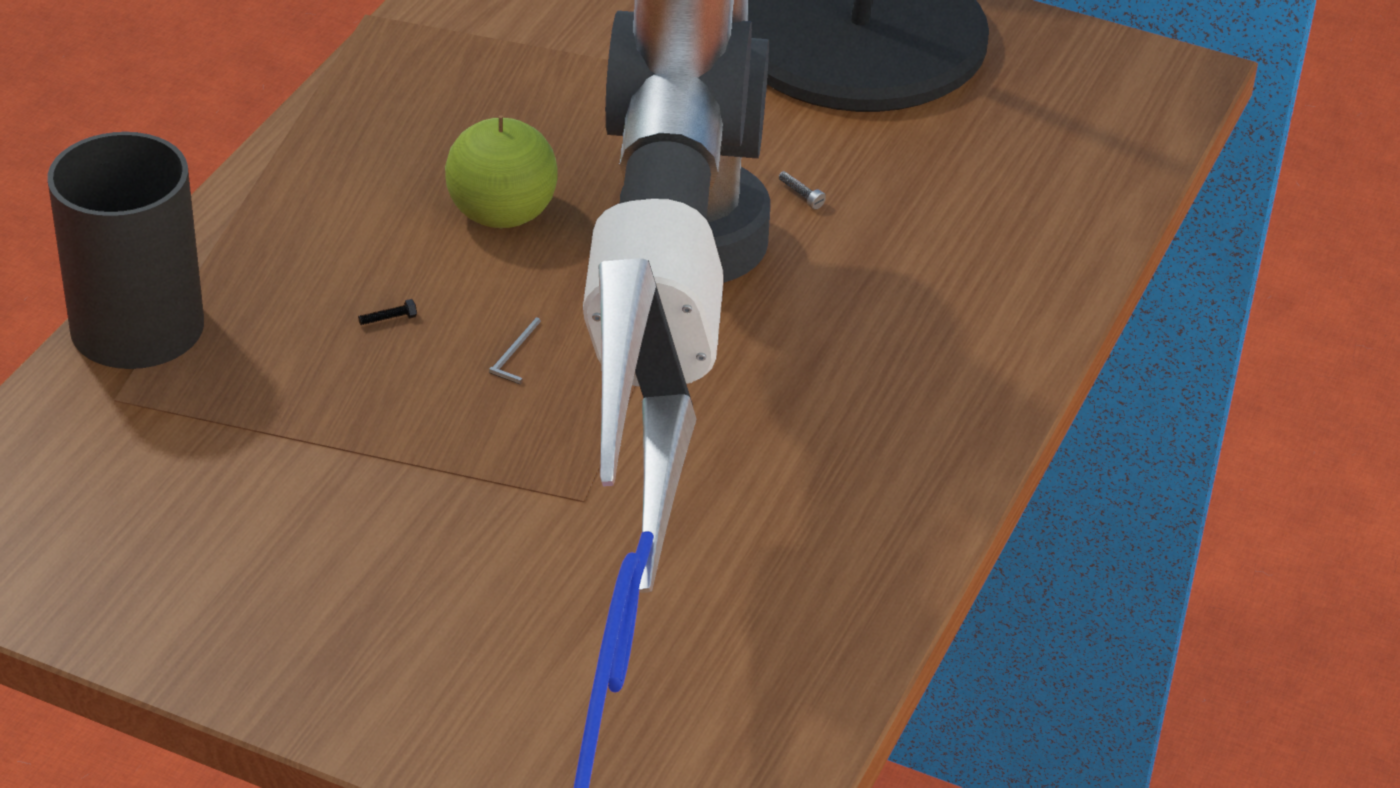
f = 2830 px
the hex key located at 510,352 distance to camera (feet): 5.1
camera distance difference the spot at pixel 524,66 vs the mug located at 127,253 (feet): 0.9
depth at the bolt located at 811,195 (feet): 5.5
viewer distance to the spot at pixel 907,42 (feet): 5.8
